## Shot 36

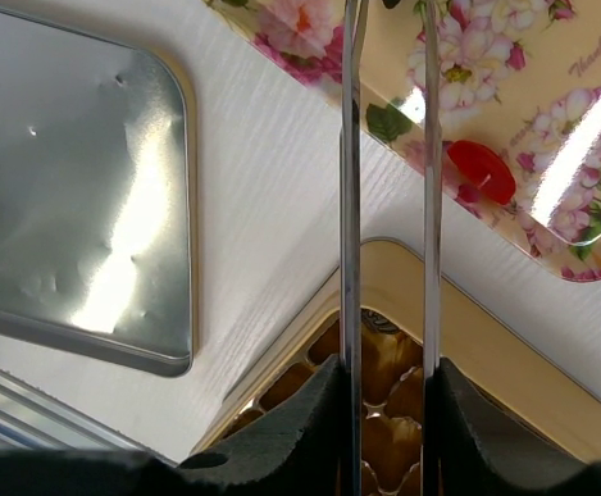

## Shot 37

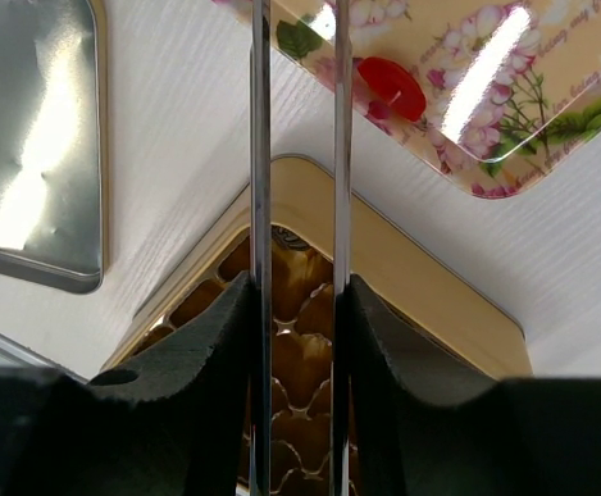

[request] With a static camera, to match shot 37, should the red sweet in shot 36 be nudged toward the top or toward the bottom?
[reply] toward the top
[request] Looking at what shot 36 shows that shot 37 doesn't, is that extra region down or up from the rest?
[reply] up
